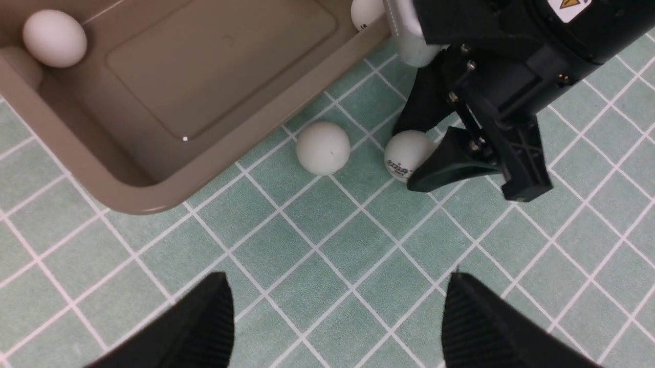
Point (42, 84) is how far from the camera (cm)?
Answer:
32.1cm
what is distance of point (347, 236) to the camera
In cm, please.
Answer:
33.8cm
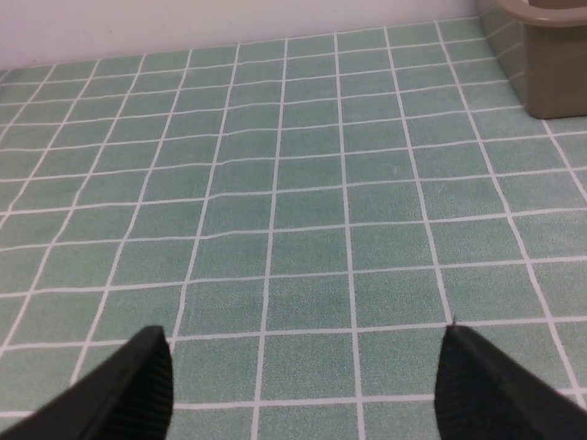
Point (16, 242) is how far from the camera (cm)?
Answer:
38.7cm
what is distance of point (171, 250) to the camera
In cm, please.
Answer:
35.6cm
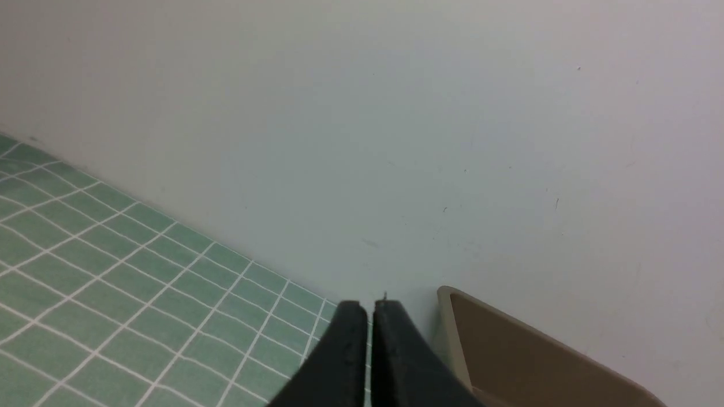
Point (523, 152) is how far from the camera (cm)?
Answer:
55.3cm
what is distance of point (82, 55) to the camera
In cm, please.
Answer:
57.1cm
